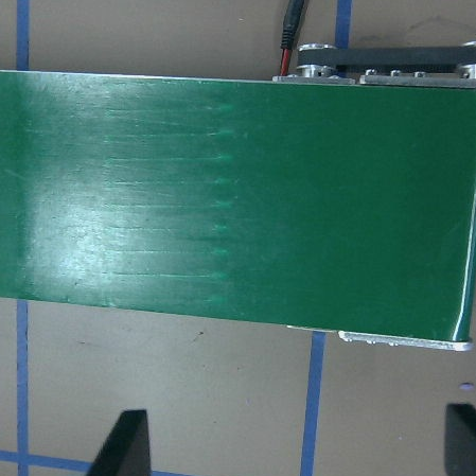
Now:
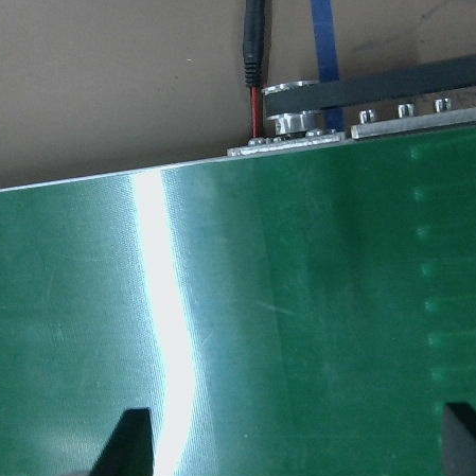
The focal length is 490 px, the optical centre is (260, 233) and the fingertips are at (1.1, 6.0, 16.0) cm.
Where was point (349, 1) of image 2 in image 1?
[364, 5]
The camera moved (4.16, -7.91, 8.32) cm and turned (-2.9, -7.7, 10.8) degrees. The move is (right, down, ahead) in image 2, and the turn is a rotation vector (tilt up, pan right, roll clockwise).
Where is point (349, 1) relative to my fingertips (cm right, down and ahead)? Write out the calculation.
Same point in image 1: (364, 5)
Lens distortion: small
Without the rotation = (364, 5) rotated by (2.9, 7.7, -10.8) degrees = (388, -57)
Disparity in y = -57 - 1 = -58 px
Pixels from centre = -57 - 233 = -290 px
Depth = (focal length × move down - pixels from centre × move ahead) / disparity = (490 × (-7.91) - (-290) × 8.32) / (-58) = (-3875.9 - (-2412.8)) / (-58) = -1463.1 / (-58) = 25.2 cm
Right of the camera = (x - centre x) × depth / focal length = (349 - 260) × 25.2 / 490 = 4.6 cm
Down from the camera = (y - centre y) × depth / focal length = (1 - 233) × 25.2 / 490 = -11.9 cm
Offset = (right, down, depth) - fingertips = (4.6, -11.9, 25.2) - (1.1, 6.0, 16.0) = (3.5, -17.9, 9.2) cm
Would closing now pinch that exact spot? no
